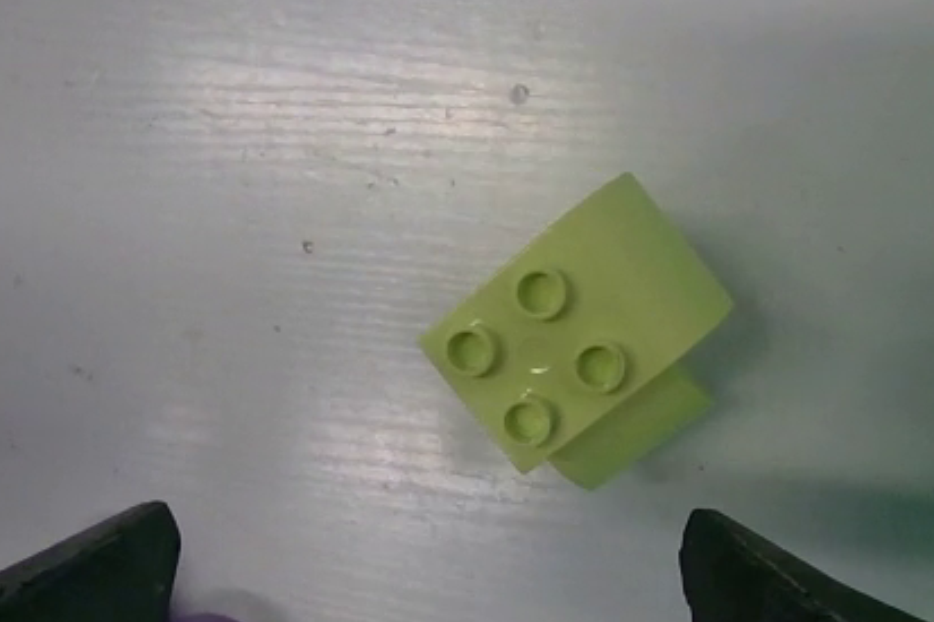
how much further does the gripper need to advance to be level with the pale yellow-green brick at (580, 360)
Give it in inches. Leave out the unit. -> 1.1
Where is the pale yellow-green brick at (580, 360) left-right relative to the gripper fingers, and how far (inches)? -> 1.1 to the right
